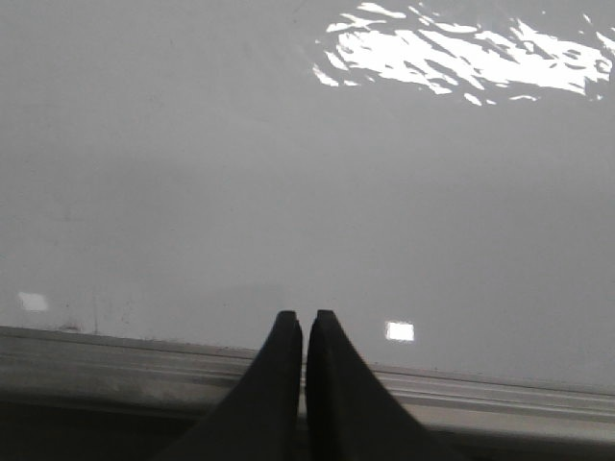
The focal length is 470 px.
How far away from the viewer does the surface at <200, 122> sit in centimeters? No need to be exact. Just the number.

17

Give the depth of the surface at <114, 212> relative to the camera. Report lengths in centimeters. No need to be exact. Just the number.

16

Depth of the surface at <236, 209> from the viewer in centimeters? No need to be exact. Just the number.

17

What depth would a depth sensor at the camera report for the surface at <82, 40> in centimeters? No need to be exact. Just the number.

17

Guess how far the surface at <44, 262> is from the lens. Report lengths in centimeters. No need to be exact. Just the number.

16

